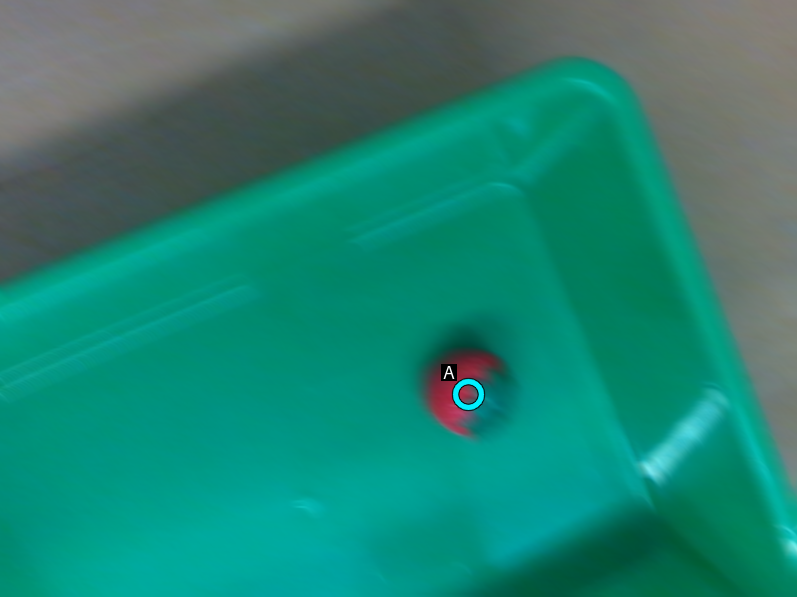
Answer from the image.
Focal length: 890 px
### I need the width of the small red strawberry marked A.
2.9cm

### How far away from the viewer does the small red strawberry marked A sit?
29.4cm

